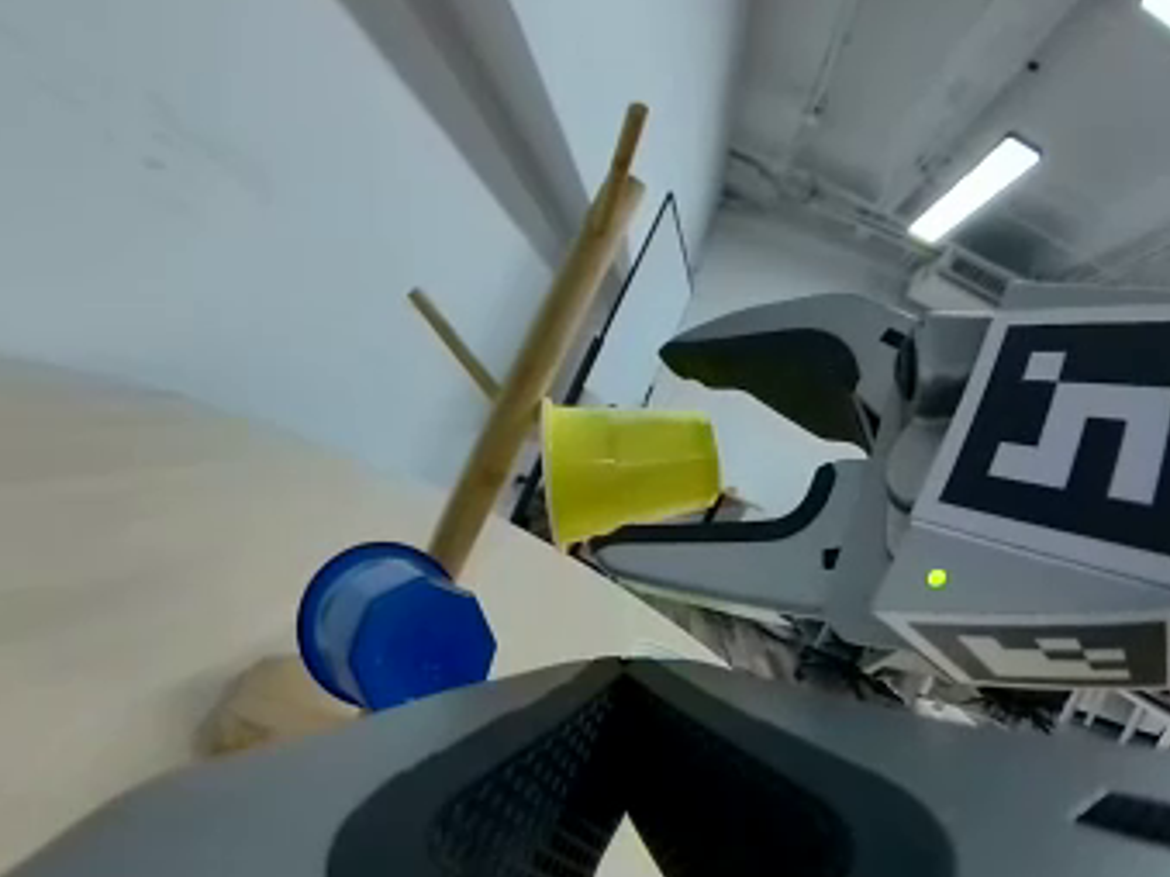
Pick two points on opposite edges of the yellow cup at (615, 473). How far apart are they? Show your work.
Real span ≈ 7.7 cm
Edge pixels: (547, 473), (719, 473)
Apparent span = 719 − 547 = 172 px
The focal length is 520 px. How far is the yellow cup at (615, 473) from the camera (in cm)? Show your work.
Distance from the camera = focal length × real span ÷ apparent span = 520 × 7.7 ÷ 172 = 23.3 cm
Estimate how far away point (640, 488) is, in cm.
22.2
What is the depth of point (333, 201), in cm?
78.3
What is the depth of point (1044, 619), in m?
0.072
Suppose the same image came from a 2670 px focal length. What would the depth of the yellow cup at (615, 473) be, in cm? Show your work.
Distance from the camera = focal length × real span ÷ apparent span = 2670 × 7.7 ÷ 172 = 119.5 cm
